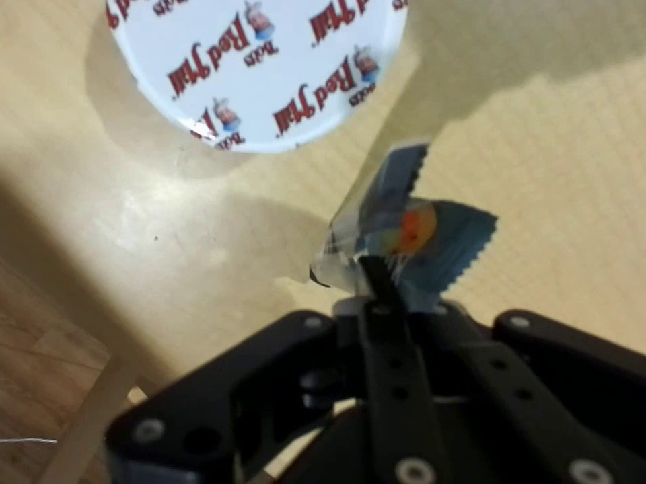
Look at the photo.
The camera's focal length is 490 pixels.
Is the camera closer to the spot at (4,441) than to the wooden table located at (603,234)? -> no
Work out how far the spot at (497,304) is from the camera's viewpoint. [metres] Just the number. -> 0.307
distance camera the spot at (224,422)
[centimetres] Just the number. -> 8.8
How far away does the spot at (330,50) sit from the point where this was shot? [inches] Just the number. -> 6.5
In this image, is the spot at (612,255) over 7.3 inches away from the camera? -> yes
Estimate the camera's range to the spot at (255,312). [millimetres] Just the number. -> 305
